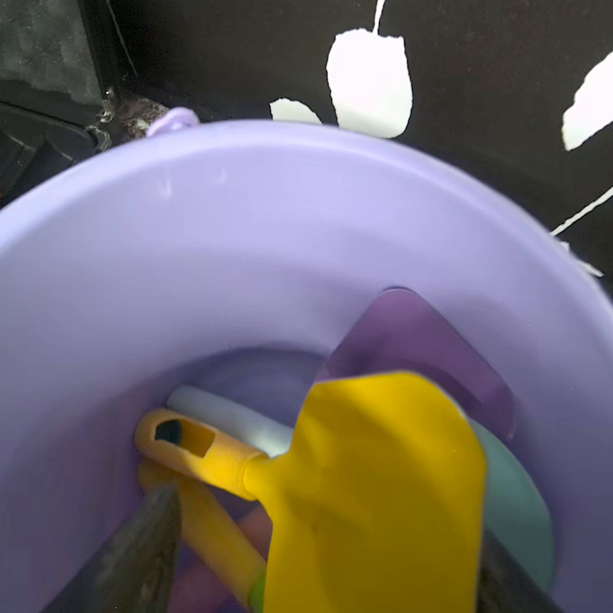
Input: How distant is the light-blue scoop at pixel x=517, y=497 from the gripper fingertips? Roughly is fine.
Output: Approximately 76 mm.
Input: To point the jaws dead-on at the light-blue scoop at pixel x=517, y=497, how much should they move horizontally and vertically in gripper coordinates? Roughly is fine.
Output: Move 70 mm to the right and 24 mm down.
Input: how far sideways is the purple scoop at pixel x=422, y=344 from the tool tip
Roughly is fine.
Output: 52 mm to the right.
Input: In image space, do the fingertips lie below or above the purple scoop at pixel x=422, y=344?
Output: The fingertips appear below the purple scoop at pixel x=422, y=344 in the photo.
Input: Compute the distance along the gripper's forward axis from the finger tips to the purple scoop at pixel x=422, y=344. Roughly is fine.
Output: That'd be 70 mm.
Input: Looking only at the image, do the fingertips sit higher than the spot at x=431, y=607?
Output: Yes.
